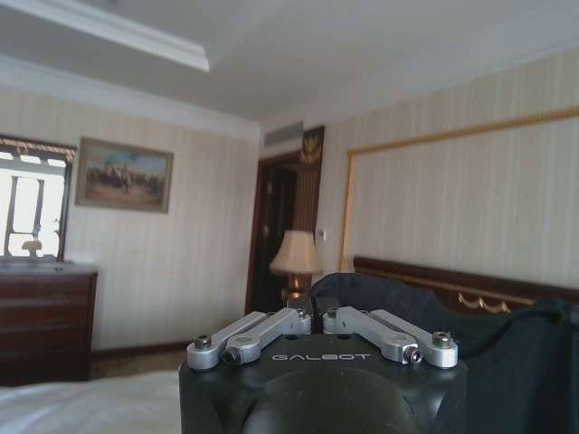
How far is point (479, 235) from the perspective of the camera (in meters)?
1.850

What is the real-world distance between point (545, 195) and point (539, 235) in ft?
0.603

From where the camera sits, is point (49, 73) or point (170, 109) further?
point (170, 109)

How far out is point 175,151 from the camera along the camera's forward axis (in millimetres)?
3474

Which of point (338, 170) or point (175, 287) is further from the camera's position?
point (175, 287)

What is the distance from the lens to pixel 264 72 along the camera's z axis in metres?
2.657

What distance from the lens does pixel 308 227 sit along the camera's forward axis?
307.2 centimetres

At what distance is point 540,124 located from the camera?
1.655 meters

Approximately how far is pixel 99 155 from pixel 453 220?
288.1 cm

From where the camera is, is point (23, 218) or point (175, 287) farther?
point (175, 287)

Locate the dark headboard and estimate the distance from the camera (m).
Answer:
[451, 284], 1.893 m

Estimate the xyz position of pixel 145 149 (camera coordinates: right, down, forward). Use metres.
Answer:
(-1.365, -0.688, 3.320)

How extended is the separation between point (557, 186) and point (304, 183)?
1917 mm

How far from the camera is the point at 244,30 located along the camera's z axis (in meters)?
2.106

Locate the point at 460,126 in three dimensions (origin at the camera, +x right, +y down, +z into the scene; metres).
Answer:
(0.948, -0.546, 1.990)

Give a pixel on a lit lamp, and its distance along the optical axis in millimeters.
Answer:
[294,259], 2683 millimeters

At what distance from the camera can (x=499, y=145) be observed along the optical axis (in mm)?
1803

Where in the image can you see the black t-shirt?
[507,363]

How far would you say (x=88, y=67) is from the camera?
2773mm

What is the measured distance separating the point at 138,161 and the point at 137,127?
12.52 inches
